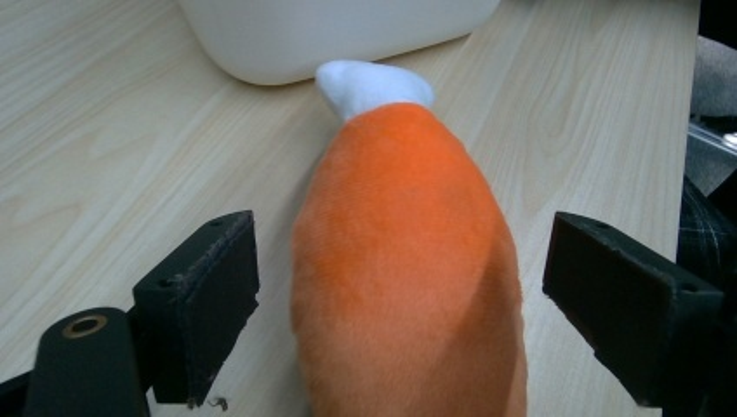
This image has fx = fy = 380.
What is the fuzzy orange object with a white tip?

A plush drumstick toy

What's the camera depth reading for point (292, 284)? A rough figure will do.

Maybe 5 in.

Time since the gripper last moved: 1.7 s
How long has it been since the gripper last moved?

1.7 s

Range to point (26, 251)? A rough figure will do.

It's 6 in away.

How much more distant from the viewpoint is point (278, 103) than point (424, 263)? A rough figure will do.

Something like 3 in.

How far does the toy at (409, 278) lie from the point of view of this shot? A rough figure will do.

The depth is 4 in.

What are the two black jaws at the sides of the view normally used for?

Gripping objects

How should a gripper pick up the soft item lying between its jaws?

Squeeze gently around its middle

